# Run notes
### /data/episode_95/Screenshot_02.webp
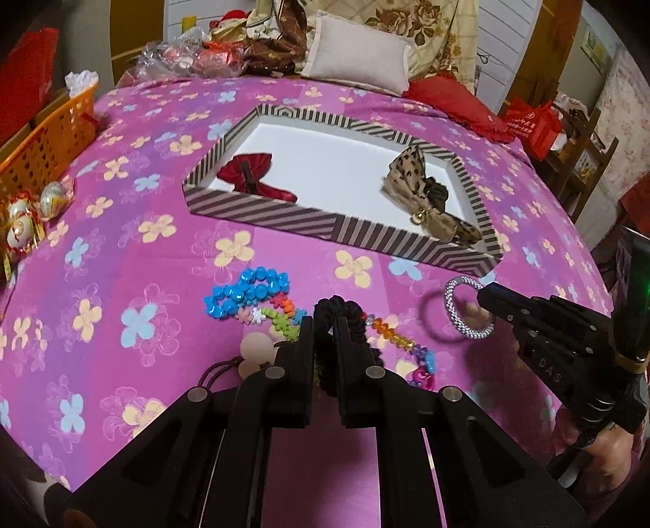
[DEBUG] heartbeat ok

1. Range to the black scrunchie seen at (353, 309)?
5.7 inches
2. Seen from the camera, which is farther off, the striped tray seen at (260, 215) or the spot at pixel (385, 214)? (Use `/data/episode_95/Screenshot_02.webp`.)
the spot at pixel (385, 214)
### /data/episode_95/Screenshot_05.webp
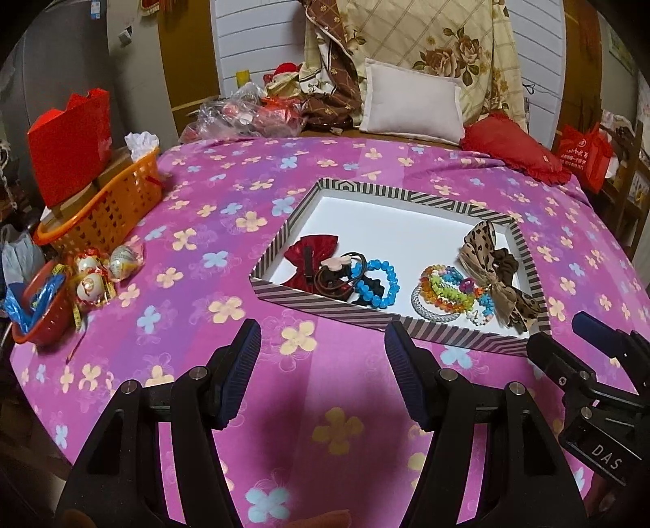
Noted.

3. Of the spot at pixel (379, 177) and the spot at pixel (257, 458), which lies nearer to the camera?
the spot at pixel (257, 458)
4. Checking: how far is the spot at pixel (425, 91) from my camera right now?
29.0 inches
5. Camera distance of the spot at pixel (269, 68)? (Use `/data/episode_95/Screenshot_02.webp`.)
25.6 inches
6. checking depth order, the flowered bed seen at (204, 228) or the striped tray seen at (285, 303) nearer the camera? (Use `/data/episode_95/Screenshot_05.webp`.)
the striped tray
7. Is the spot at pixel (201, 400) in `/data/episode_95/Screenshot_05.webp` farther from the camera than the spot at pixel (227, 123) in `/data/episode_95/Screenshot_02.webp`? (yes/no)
no
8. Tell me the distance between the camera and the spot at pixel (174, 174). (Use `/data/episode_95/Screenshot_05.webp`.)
20.9 inches
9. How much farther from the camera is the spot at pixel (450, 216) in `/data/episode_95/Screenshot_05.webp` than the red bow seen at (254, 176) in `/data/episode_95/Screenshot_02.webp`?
4.0 inches
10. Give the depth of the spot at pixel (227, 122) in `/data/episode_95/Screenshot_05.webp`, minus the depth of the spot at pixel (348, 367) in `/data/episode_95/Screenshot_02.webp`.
26.5 inches
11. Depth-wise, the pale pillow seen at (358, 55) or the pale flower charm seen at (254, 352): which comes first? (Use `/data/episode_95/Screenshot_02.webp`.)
the pale flower charm
